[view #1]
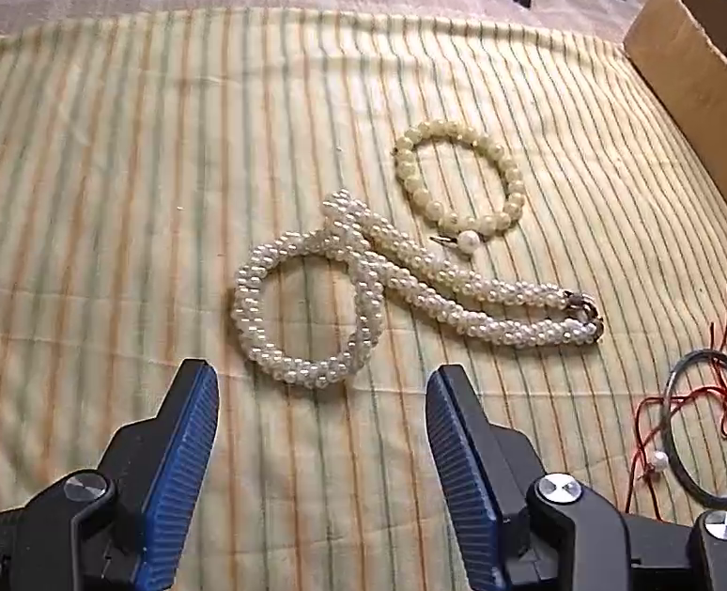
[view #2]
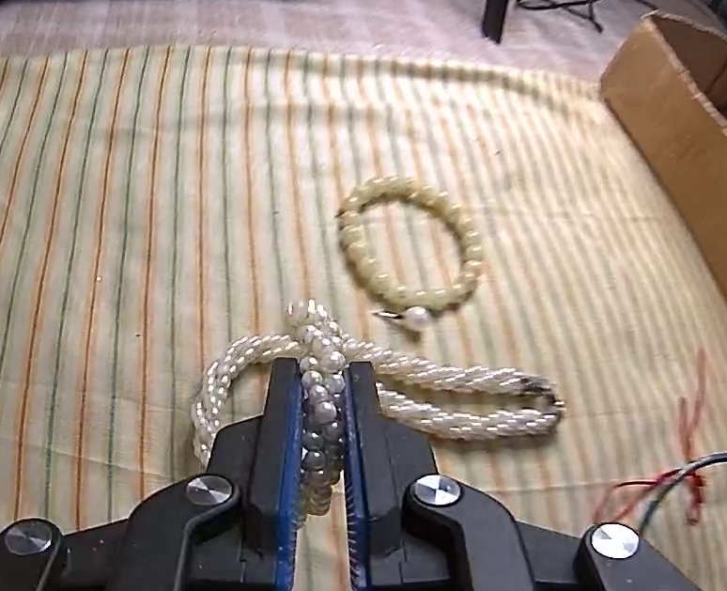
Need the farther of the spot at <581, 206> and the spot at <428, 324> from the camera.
The spot at <581, 206>
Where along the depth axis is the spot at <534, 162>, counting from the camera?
27.7 centimeters
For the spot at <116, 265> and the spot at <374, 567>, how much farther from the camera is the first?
10.8 centimeters
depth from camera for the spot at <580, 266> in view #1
23.6 centimeters
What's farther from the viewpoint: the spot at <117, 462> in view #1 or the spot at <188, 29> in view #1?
The spot at <188, 29> in view #1
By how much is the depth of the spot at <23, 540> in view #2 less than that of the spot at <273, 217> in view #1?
14.5 centimeters
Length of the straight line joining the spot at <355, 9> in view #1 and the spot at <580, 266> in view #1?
18.5 centimeters
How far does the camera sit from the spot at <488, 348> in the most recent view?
21.2 centimeters
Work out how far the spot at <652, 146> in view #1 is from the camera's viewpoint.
29.6 centimeters
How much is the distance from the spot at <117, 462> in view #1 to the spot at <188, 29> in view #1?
23.2 centimeters
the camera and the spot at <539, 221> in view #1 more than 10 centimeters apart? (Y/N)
Y
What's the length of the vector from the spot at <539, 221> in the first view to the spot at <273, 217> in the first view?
11.4 centimeters
